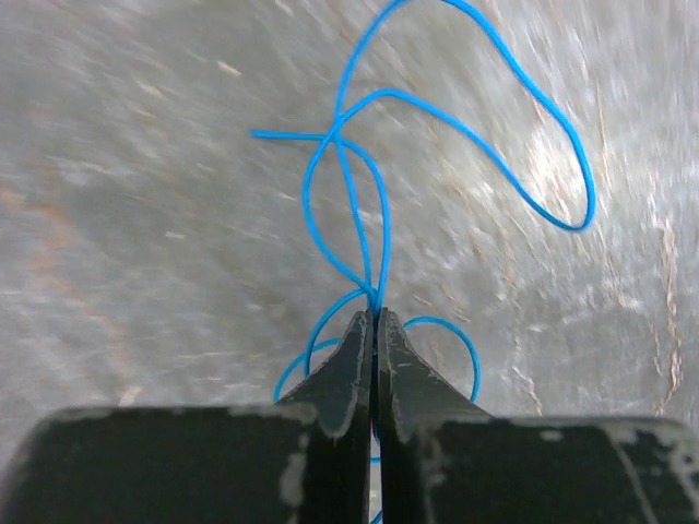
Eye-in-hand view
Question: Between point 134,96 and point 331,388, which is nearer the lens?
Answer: Point 331,388

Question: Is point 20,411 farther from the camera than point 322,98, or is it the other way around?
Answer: Point 20,411

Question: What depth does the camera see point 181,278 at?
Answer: 18.5 cm

